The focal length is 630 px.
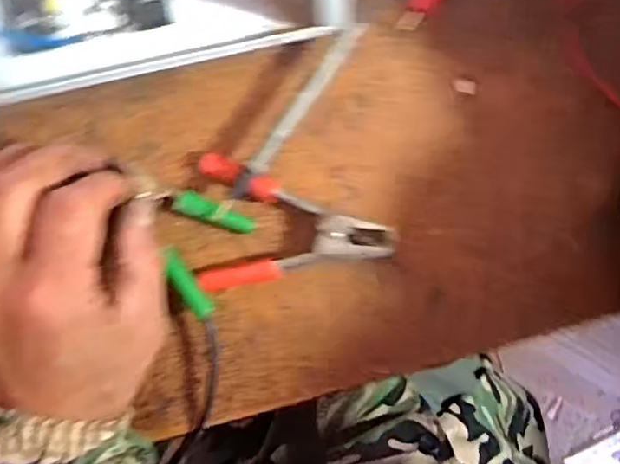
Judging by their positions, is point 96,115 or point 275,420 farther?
point 275,420

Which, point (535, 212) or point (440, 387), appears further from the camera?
point (440, 387)

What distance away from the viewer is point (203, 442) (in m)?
0.615

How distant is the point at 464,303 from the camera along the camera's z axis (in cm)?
34.4

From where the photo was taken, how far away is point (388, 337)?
34.7 cm

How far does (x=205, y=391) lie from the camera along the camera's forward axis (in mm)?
346

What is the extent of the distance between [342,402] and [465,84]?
1.199ft

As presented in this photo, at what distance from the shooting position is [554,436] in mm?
1181

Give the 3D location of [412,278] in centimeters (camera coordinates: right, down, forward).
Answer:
(5.7, 2.6, 34.7)

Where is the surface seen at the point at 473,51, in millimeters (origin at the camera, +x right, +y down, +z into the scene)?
(93, -103, 355)

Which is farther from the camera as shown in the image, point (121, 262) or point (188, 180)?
point (188, 180)

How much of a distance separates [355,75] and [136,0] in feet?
0.387

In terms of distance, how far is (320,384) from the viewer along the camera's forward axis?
1.158 ft

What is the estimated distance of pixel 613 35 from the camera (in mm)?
350

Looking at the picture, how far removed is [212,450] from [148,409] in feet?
0.947

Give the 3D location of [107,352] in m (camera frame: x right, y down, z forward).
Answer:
(-0.090, 0.054, 0.293)

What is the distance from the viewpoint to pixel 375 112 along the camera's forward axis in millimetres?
356

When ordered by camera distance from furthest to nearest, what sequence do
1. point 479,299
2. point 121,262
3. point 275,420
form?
1. point 275,420
2. point 479,299
3. point 121,262

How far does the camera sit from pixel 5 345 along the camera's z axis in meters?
0.276

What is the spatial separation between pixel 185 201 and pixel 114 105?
0.067 m

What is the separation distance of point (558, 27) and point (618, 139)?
73mm

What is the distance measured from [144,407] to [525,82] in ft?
0.906

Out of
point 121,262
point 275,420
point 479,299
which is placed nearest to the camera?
point 121,262
